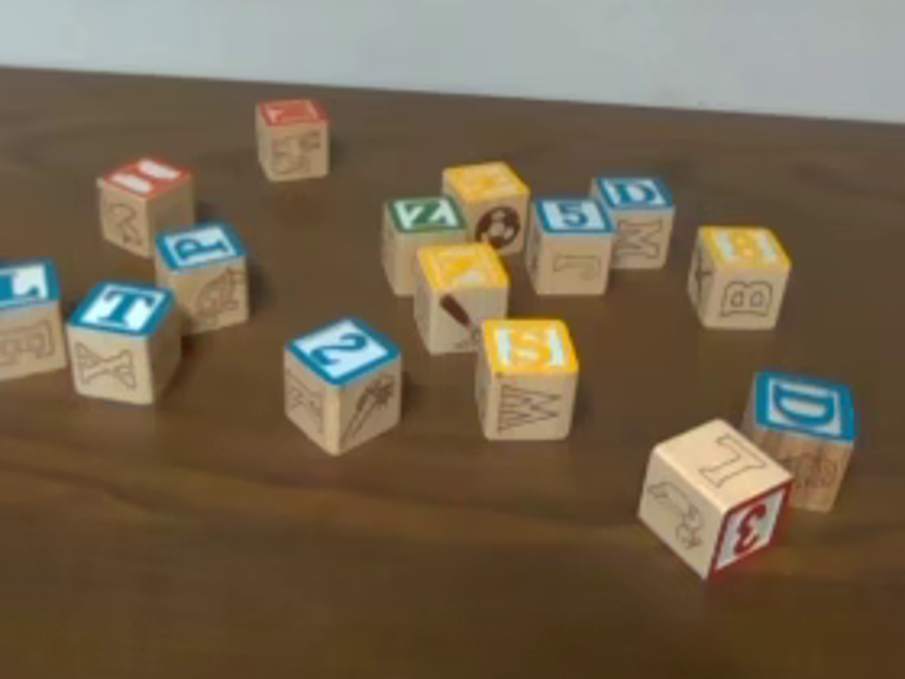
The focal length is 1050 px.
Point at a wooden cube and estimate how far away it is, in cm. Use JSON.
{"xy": [712, 509], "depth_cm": 30.1}
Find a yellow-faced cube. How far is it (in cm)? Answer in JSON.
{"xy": [741, 266], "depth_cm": 40.5}
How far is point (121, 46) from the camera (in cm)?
62.0
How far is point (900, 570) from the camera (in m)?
0.318
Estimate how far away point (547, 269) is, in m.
0.435
